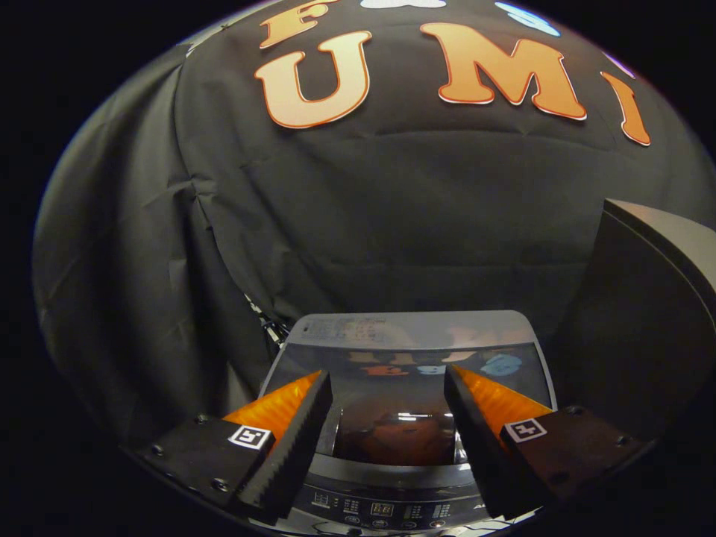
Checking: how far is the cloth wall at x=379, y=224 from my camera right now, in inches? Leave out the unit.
21
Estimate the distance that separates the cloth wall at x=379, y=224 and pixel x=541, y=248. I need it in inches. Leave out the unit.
16
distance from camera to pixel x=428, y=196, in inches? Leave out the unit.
19
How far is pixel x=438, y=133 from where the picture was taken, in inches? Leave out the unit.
15
